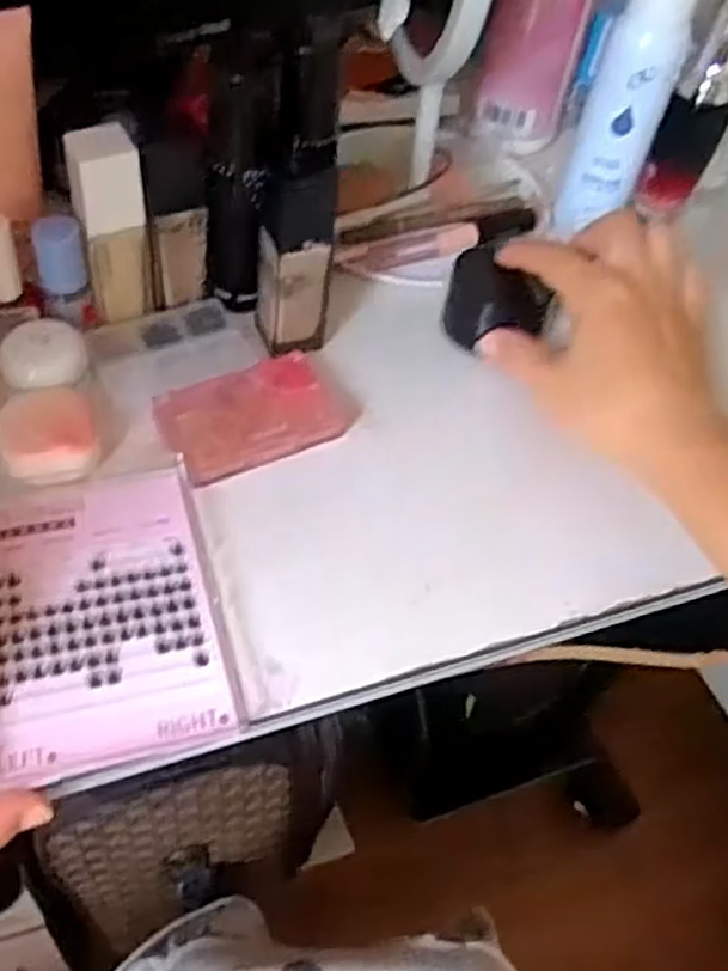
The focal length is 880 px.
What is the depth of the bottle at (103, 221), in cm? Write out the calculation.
Opposite edges: (95, 125), (129, 319)
Real size ≈ 10.0 cm
Size in pixels = sqrt((129 - 95)^2 + (319 - 125)^2) = 197 px
Depth = focal length * real size / size in pixels = 880 * 10.0 / 197 = 44.7 cm
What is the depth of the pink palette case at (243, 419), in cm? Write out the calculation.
Opposite edges: (166, 445), (340, 384)
Real size ≈ 9.4 cm
Size in pixels = sqrt((340 - 166)^2 + (445 - 384)^2) = 184 px
Depth = focal length * real size / size in pixels = 880 * 9.4 / 184 = 45.0 cm
